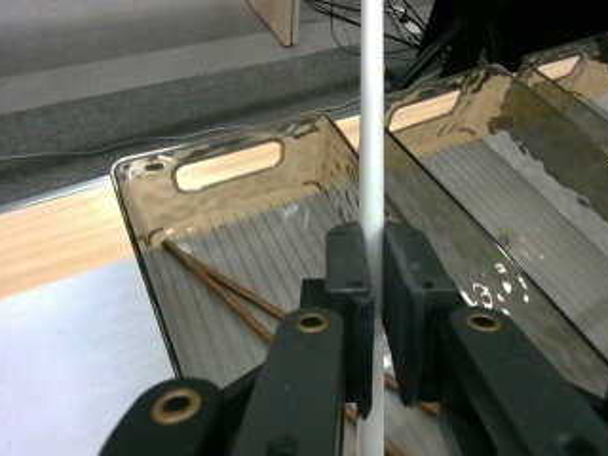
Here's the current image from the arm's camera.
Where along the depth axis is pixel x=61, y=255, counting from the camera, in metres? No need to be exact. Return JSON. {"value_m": 0.33}
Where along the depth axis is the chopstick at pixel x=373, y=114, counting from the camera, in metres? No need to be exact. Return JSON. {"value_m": 0.10}
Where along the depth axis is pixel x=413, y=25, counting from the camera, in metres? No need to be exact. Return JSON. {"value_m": 1.77}
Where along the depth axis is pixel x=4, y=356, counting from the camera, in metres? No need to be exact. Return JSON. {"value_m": 0.27}
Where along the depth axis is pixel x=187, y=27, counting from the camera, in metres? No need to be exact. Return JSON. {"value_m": 1.71}
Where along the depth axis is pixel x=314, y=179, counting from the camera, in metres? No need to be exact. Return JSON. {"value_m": 0.36}
